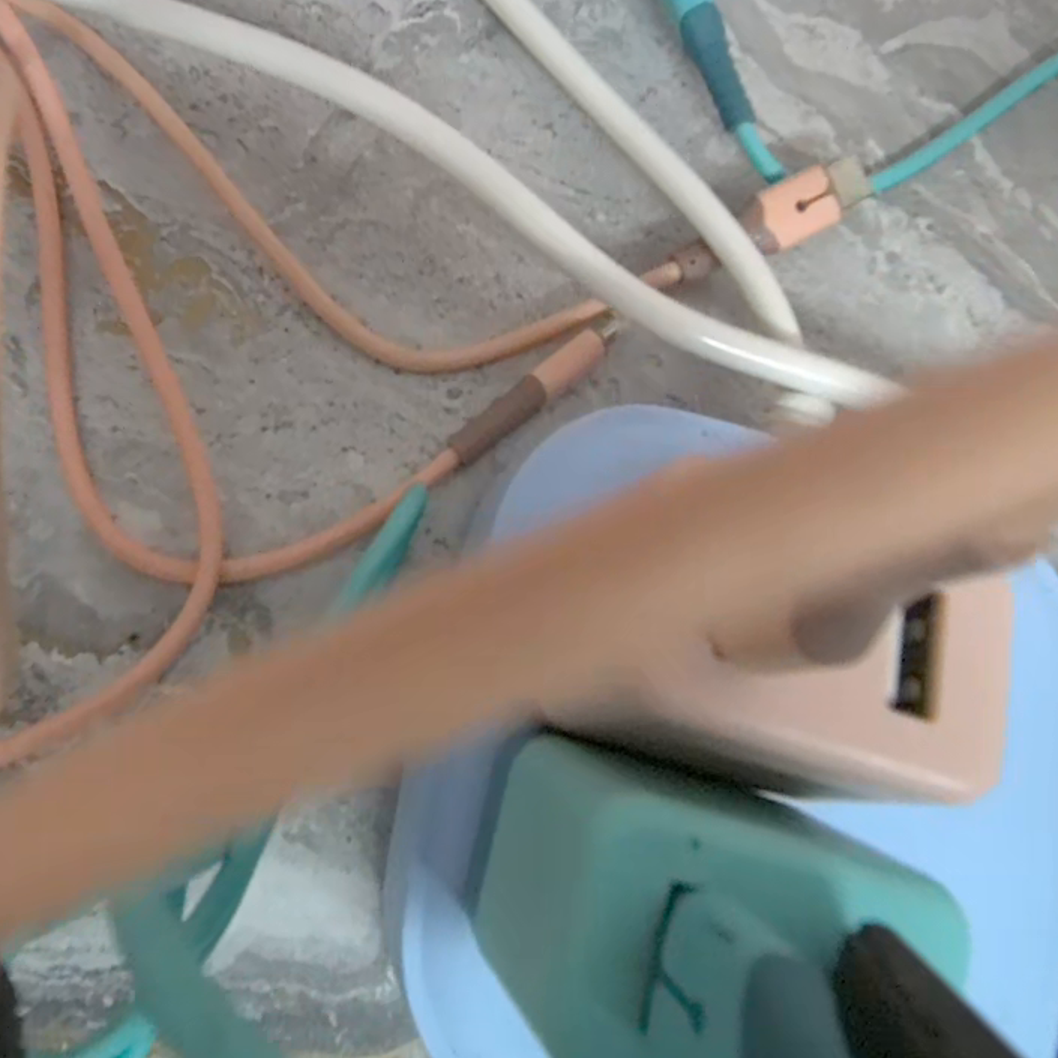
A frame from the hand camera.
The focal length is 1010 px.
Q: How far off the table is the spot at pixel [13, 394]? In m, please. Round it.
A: 0.00
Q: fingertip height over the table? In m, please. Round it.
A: 0.07
